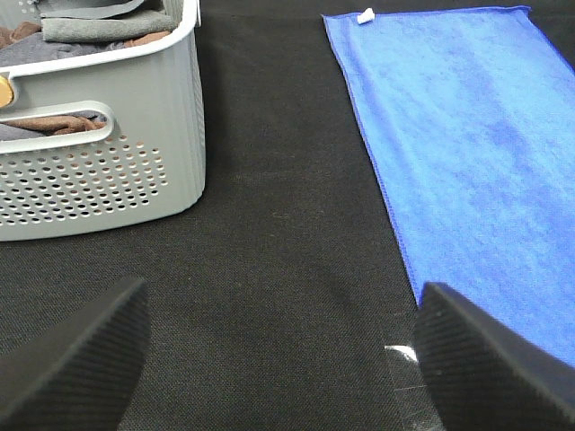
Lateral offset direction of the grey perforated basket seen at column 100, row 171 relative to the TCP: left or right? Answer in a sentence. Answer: Pretty sure it's left.
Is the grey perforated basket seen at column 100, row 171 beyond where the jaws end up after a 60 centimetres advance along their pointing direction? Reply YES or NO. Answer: NO
